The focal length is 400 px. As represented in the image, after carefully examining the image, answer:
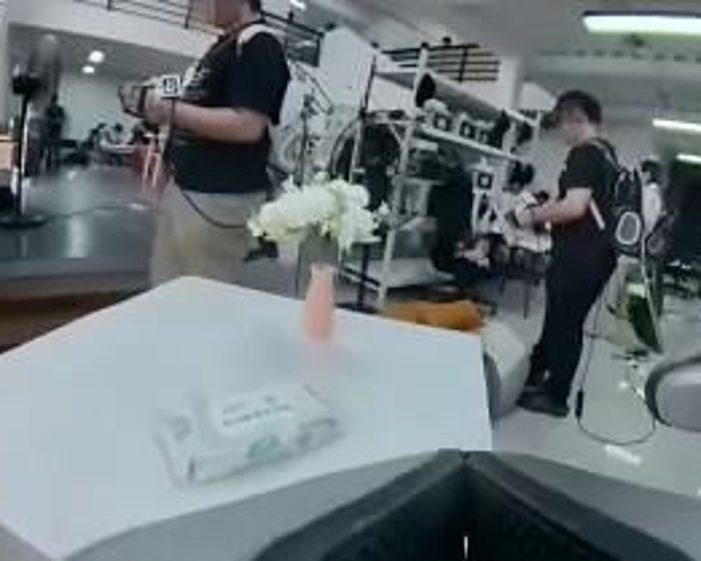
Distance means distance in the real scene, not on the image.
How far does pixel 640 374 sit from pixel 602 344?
1.650 ft

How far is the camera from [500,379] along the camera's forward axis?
1.802 m

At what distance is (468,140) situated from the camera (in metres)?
3.472

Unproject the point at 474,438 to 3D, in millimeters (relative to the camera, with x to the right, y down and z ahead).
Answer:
(161, 221, 522)

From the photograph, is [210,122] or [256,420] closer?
[256,420]

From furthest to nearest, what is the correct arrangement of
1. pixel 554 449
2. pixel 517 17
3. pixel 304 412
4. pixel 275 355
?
pixel 517 17
pixel 554 449
pixel 275 355
pixel 304 412

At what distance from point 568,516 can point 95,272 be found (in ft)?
9.443

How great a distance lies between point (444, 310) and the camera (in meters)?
2.177

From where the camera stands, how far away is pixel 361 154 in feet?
10.911

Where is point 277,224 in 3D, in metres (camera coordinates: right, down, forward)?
(-0.110, -0.083, 0.617)

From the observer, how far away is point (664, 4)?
206.0 cm

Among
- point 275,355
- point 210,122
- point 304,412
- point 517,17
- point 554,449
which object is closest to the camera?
point 304,412

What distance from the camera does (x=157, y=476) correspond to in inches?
16.20

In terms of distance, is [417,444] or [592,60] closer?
[417,444]

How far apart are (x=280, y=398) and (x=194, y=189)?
92.3 cm

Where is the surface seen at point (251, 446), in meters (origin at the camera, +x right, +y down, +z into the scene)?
(-0.110, 0.176, 0.429)

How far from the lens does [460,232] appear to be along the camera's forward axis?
3.394 m

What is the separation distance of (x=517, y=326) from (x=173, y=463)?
3.117 meters

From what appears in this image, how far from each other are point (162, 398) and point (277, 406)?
0.172 metres

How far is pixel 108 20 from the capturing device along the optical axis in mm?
5597

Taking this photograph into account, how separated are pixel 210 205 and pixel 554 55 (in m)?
4.567

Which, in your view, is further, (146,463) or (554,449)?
(554,449)

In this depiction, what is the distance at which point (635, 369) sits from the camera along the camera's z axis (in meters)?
2.437
